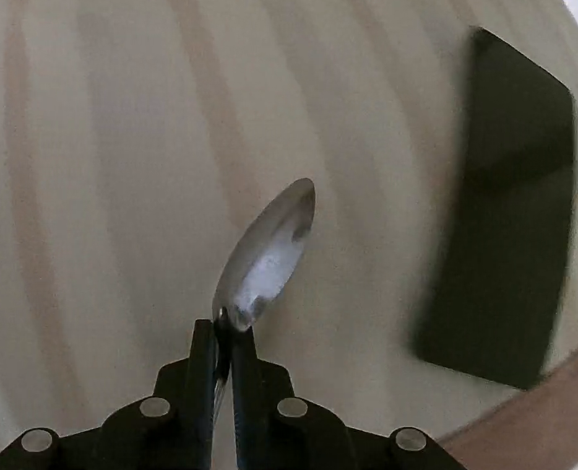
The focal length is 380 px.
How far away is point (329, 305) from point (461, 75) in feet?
0.404

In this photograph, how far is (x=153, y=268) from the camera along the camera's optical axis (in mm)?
125

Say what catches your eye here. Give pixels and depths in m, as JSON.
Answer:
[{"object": "metal spoon", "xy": [270, 248], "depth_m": 0.123}, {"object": "pale striped cloth", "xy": [114, 74], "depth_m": 0.132}, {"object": "dark flat rectangle", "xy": [510, 210], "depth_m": 0.140}]

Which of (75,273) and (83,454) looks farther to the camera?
(75,273)

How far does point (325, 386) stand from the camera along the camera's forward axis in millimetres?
128

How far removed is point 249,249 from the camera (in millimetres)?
122

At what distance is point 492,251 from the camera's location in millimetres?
137

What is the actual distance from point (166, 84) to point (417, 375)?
147mm

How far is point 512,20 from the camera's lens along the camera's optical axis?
17.3 centimetres

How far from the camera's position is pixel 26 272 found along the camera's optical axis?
4.60 inches

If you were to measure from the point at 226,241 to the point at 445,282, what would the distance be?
0.268ft

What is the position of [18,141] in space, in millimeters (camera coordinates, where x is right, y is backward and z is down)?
(-107, -122, -39)

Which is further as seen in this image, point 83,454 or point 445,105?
point 445,105

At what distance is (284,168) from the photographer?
137mm

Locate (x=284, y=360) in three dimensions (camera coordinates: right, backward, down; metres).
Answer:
(-0.001, -0.127, 0.043)

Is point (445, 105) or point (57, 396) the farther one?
point (445, 105)

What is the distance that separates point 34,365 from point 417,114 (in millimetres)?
181

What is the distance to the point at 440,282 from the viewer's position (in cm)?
13.3
